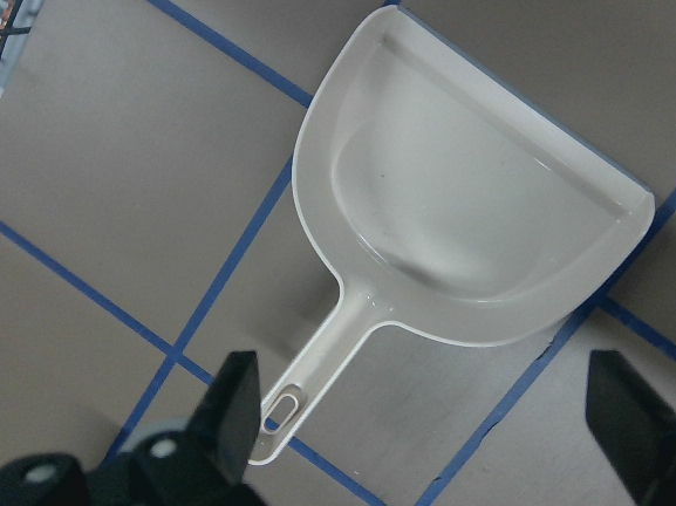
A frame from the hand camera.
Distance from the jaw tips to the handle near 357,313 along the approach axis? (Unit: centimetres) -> 18.7 cm
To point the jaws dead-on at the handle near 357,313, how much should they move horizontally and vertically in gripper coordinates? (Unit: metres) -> 0.033 m to the left; 0.059 m down
